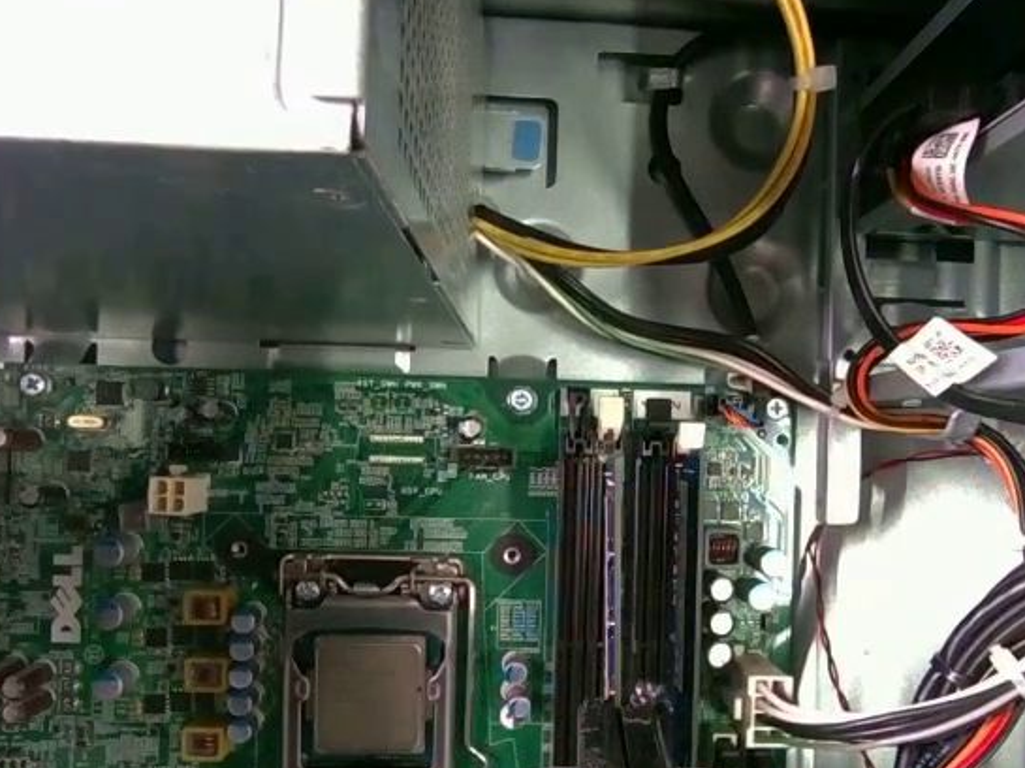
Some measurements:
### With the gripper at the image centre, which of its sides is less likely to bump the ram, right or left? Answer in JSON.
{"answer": "left"}

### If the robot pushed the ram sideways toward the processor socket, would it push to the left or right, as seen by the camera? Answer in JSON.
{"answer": "left"}

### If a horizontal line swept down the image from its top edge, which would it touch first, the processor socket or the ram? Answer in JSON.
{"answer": "the ram"}

